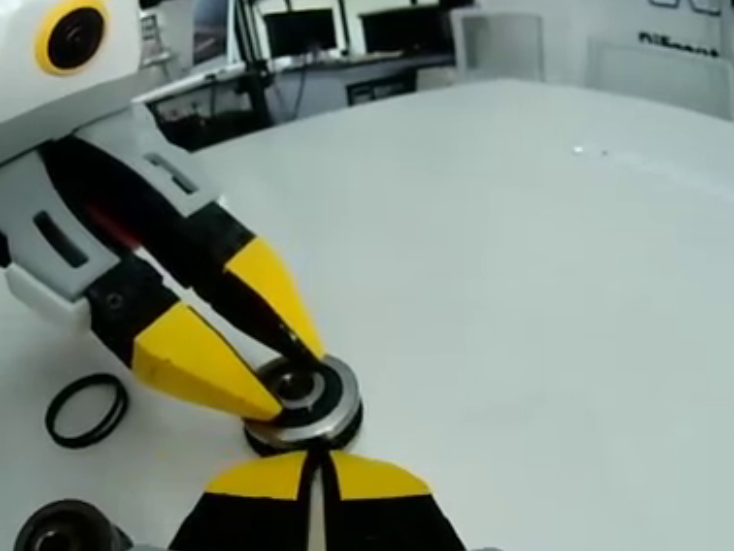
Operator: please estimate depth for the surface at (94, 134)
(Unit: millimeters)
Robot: 123 mm
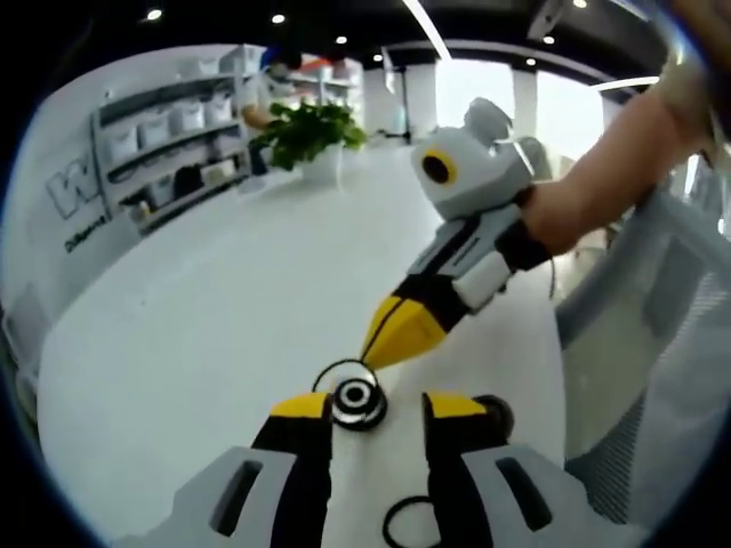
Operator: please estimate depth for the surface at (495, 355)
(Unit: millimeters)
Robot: 188 mm
